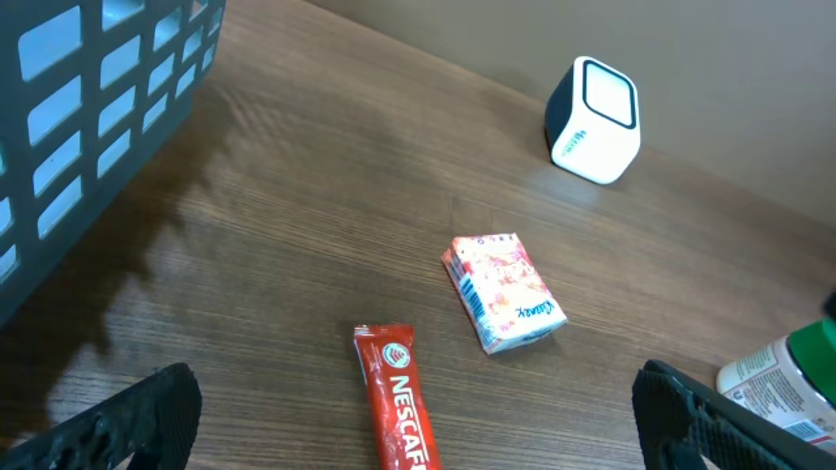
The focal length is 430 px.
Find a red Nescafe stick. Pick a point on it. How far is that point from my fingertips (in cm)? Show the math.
Where the fingertips would meet: pixel (414, 385), depth: about 9.5 cm
Red Nescafe stick: pixel (408, 449), depth: about 18.8 cm
Forward = object depth - fingertip depth = 18.8 - 9.5 = 9.3 cm
Right of the fingertips: about -0.4 cm
Down from the fingertips: about 6.2 cm
Total distance = sqrt(forward^2 + right^2 + down^2) = sqrt(9.3^2 + (-0.4)^2 + 6.2^2) = 11.2 cm
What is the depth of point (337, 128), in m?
0.354
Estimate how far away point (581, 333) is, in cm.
30.6
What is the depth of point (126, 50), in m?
0.152
